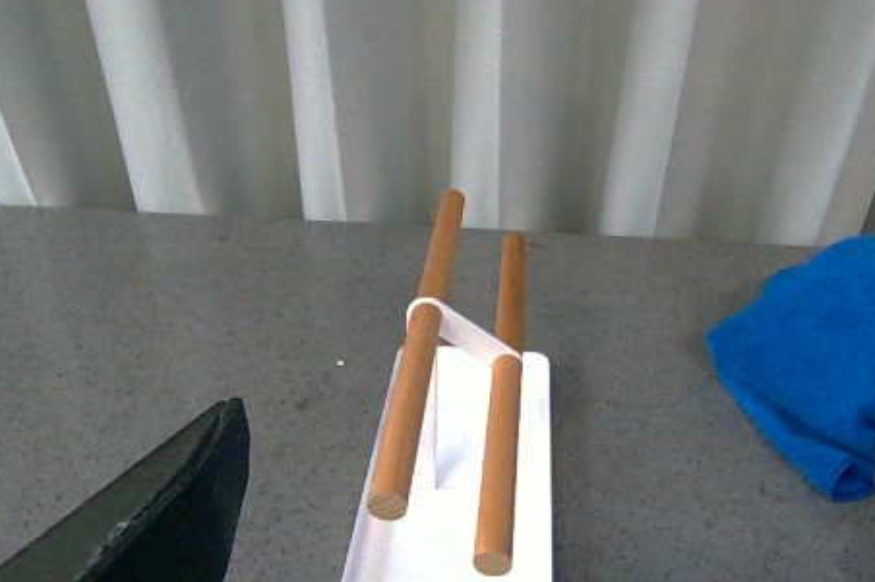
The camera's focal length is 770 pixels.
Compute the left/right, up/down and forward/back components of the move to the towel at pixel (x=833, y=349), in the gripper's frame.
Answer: Right by 215 mm, down by 221 mm, forward by 324 mm
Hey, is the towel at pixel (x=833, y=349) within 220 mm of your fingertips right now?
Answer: Nope
